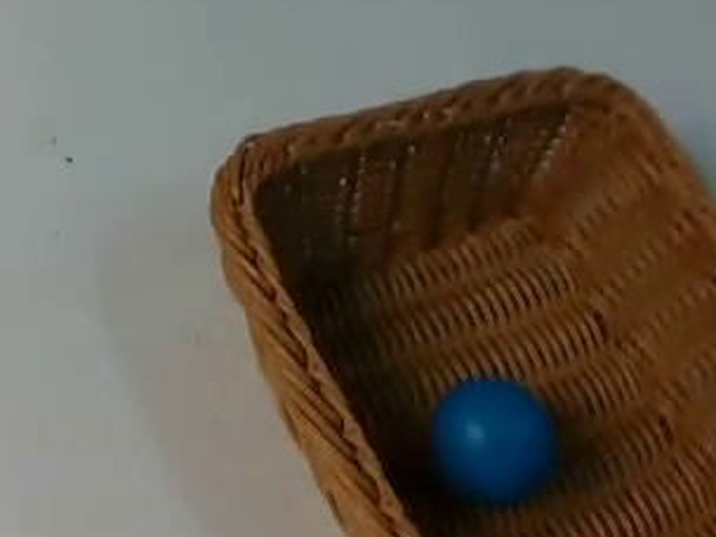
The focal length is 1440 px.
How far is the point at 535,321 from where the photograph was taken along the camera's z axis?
56.8 centimetres

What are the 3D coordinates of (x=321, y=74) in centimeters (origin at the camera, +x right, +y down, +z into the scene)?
(-1.6, -8.3, 61.6)

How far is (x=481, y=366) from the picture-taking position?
0.55 metres

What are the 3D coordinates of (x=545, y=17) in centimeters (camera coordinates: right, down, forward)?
(8.7, -11.7, 68.8)

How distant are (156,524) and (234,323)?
0.09 metres

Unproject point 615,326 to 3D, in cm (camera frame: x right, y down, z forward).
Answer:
(10.0, 2.3, 57.4)

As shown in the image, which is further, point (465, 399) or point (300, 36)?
point (300, 36)

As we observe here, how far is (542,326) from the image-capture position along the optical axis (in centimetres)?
56.8

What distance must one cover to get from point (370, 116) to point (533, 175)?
0.09 metres

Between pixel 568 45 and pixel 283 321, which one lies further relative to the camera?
pixel 568 45

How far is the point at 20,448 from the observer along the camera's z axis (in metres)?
0.48

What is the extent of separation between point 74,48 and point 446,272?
0.17 metres

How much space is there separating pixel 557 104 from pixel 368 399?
0.13 meters

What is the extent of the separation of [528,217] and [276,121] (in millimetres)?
110

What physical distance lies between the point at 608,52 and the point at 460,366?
21.6 cm

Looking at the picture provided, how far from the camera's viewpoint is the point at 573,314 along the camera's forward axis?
0.58 meters

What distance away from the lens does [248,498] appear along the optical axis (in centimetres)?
49.8

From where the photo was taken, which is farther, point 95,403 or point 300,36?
point 300,36

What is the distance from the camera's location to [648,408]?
563 millimetres

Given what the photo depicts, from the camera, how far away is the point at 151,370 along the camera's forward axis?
0.51 m

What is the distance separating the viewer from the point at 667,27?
2.350ft
